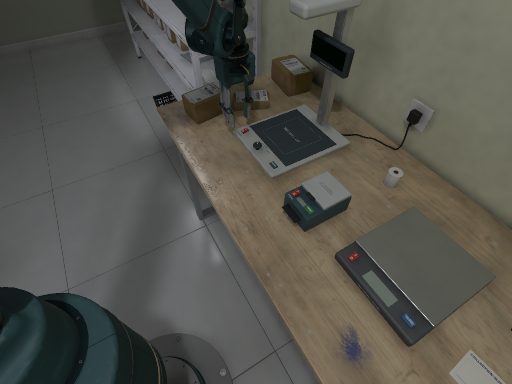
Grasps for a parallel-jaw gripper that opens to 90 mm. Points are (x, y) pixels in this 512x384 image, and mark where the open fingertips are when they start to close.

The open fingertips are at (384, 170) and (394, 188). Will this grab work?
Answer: Yes

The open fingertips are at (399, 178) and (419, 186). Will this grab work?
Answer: No

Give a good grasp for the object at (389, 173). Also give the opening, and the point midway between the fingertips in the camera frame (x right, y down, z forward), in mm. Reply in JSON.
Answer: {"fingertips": [[382, 174], [402, 183]], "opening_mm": 64, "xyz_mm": [437, -42, 905]}

